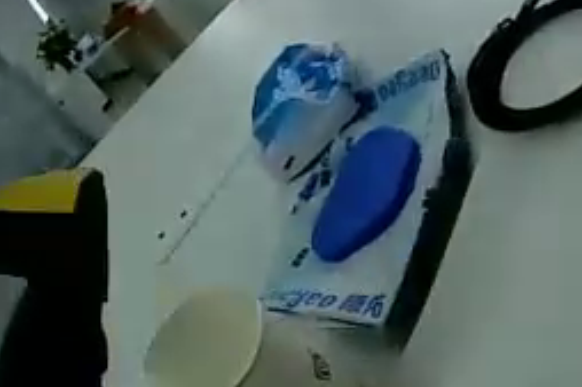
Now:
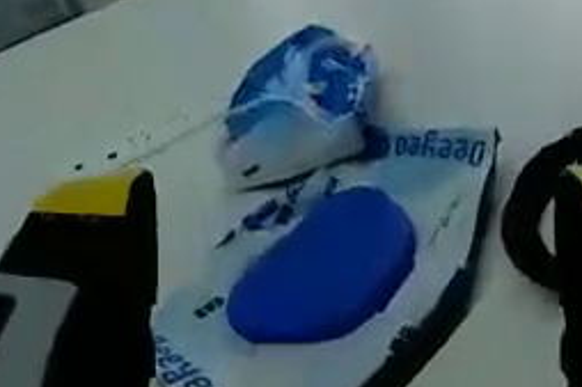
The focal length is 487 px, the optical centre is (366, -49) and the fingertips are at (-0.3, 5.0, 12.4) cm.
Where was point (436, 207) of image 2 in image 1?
[421, 116]
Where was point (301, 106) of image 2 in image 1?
[302, 97]
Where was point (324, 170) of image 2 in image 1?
[339, 136]
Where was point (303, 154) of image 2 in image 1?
[319, 130]
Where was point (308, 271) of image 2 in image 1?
[353, 200]
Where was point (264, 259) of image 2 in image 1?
[324, 211]
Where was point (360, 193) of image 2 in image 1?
[369, 136]
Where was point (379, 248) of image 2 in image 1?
[394, 161]
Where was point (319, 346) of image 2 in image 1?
[381, 237]
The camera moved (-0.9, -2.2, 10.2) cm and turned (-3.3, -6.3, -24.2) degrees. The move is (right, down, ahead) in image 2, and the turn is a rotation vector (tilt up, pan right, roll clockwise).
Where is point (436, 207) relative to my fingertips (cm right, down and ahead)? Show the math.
Match in image 1: (421, 116)
Lens distortion: too large to triangulate
Depth ≈ 22.4 cm
Right of the camera ≈ 3.6 cm
Down from the camera ≈ 13.1 cm
From the fingertips = (right, down, depth) - fingertips = (3.6, 13.1, 22.4) - (-0.3, 5.0, 12.4) = (3.9, 8.1, 10.0) cm
Would closing now pinch that exact spot? no
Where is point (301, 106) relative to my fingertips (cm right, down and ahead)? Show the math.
Match in image 1: (302, 97)
Lens distortion: small
With the camera's turn undone = (302, 97) rotated by (3.3, 6.3, 24.2) degrees = (308, 39)
Disparity in y = 39 - 106 = -67 px
Pixels from centre = 39 - (-49) = 88 px
Depth = (focal length × move down - pixels from centre × move ahead) / disparity = (487 × (-2.2) - 88 × 10.2) / (-67) = (-1071.4 - 897.6) / (-67) = -1969 / (-67) = 29.4 cm
Right of the camera ≈ -4.1 cm
Down from the camera ≈ 9.7 cm
From the fingertips = (right, down, depth) - fingertips = (-4.1, 9.7, 29.4) - (-0.3, 5.0, 12.4) = (-3.8, 4.7, 17.0) cm
Would closing now pinch that exact spot? no
